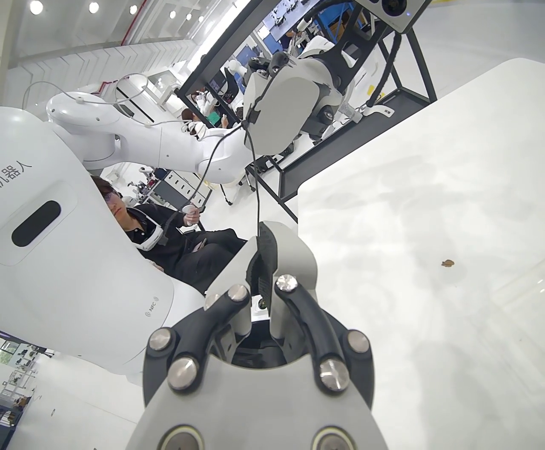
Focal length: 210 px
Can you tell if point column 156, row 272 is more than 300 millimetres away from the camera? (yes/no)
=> Yes
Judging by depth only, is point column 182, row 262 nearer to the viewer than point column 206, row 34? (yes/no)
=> Yes
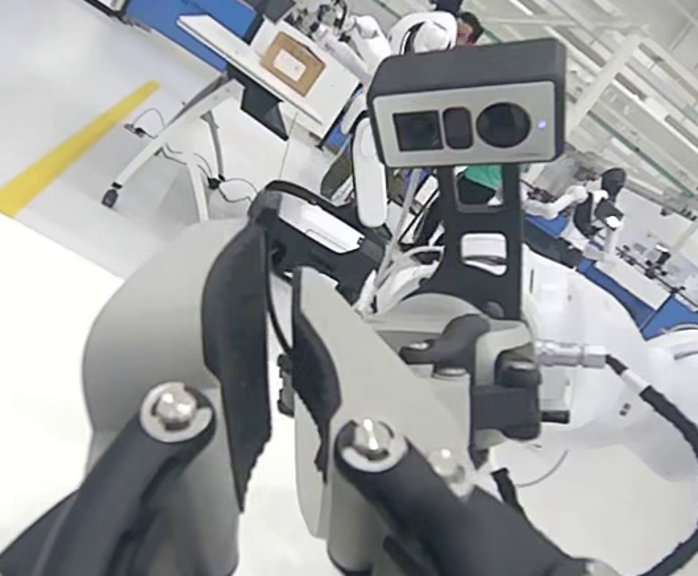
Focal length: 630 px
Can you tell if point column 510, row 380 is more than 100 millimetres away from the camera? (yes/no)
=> Yes
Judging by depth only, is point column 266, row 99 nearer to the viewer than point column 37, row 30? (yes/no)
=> Yes
